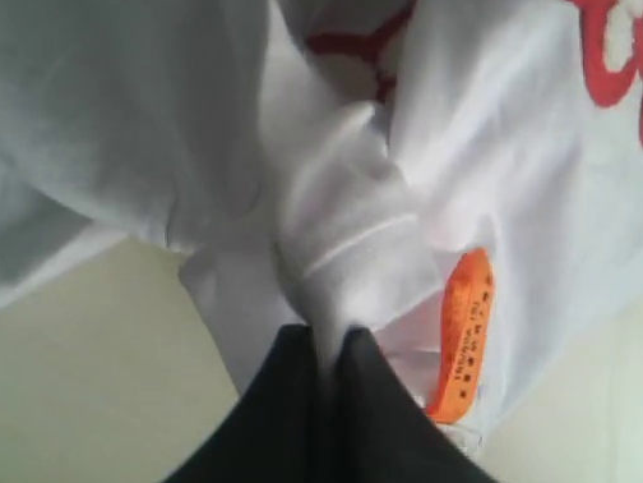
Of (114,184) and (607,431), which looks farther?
(607,431)

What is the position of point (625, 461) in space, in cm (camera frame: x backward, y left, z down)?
(-35.3, -16.5, 11.8)

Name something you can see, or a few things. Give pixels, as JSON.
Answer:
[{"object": "orange tag", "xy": [462, 331]}]

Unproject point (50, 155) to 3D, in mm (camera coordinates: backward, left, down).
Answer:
(-238, 103, -33)

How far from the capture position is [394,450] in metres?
0.078

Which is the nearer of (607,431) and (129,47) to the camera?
(129,47)

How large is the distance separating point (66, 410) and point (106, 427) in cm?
2.0

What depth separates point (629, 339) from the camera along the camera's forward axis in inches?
13.10

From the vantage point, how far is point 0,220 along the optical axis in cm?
26.0

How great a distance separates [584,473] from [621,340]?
0.252ft

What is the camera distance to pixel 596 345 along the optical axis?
33.1 cm

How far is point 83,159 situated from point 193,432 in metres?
0.144

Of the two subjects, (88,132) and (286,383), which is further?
(88,132)

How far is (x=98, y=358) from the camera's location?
29.2 cm

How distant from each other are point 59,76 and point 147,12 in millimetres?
42

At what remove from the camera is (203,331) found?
0.293 meters

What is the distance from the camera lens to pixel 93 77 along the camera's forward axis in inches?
9.40

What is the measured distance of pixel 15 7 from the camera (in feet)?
0.773
